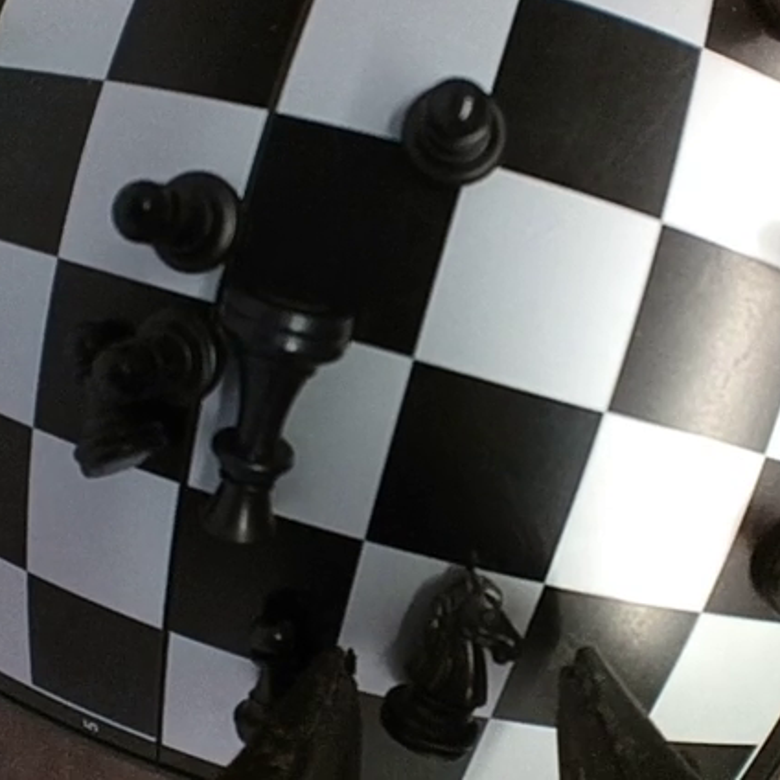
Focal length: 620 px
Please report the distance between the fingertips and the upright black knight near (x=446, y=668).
3 mm
